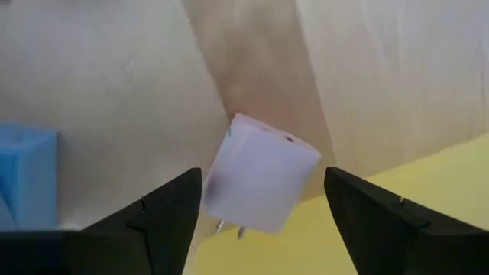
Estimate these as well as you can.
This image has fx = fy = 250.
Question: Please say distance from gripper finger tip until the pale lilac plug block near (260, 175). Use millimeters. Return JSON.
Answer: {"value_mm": 10}

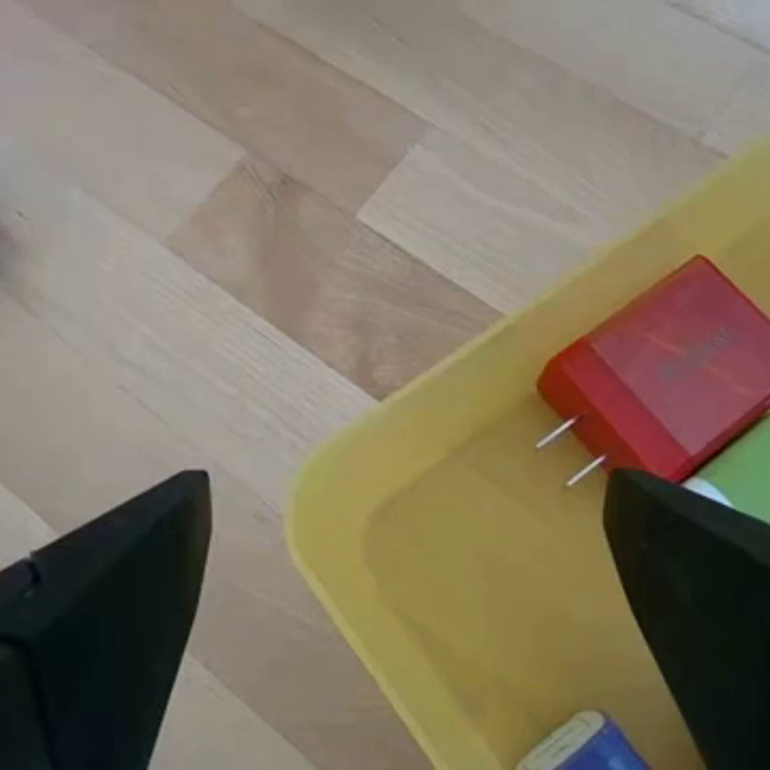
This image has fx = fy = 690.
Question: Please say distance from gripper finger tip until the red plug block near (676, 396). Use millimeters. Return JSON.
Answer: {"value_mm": 105}

